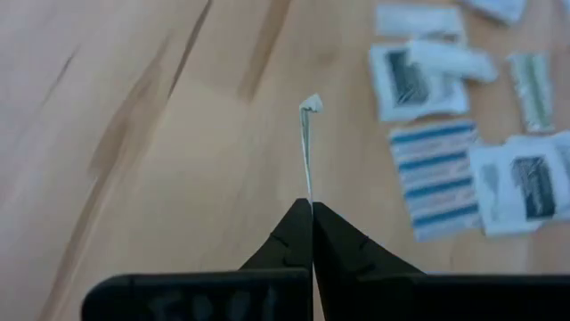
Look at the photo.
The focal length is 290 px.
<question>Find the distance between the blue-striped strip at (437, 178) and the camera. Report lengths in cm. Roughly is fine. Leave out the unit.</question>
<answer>17</answer>
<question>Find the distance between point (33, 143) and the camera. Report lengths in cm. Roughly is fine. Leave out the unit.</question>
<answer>14</answer>
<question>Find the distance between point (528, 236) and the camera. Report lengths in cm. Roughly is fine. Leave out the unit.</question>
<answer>17</answer>
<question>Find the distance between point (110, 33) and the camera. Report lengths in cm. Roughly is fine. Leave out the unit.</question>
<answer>16</answer>
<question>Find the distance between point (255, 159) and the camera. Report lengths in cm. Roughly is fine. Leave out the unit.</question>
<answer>16</answer>
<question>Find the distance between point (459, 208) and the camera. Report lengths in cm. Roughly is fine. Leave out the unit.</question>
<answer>17</answer>
